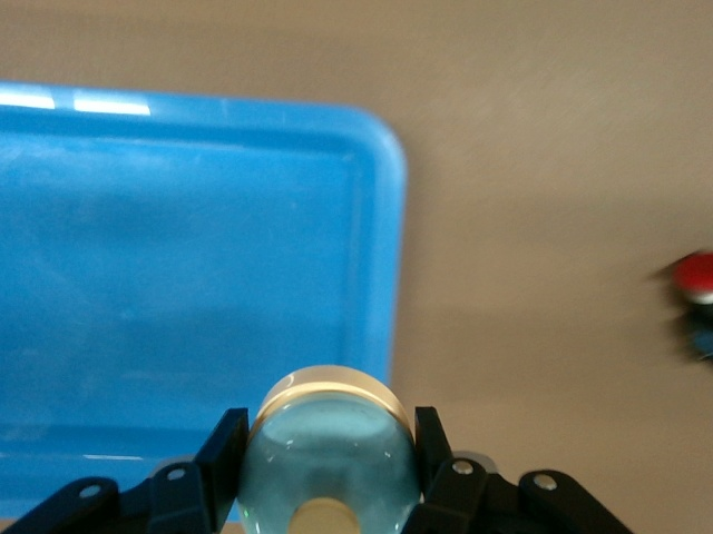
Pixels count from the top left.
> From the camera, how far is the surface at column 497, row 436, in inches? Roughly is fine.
12
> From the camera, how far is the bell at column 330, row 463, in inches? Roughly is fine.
5
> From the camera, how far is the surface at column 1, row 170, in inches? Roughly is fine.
10
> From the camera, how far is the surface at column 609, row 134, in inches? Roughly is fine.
10
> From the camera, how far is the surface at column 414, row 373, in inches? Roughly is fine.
12
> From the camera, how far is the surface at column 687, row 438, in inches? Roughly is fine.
13
